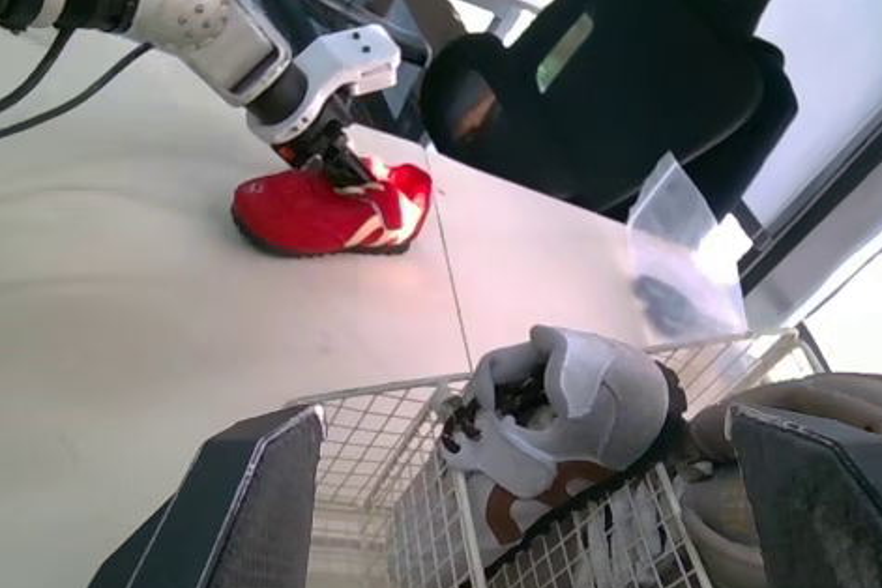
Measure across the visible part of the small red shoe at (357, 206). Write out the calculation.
True size ≈ 15.2 cm
Edge pixels: (232, 210), (429, 205)
Size in the image = √((429 - 232)² + (210 - 205)²) = 197 px
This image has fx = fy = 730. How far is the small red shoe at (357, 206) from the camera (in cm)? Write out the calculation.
Depth = focal length × true size / size in the image = 730 × 15.2 / 197 = 56.3 cm
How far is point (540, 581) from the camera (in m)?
0.362
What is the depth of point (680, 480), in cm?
29.9
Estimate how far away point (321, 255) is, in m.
0.555
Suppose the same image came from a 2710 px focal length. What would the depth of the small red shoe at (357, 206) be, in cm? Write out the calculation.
Depth = focal length × true size / size in the image = 2710 × 15.2 / 197 = 209.1 cm
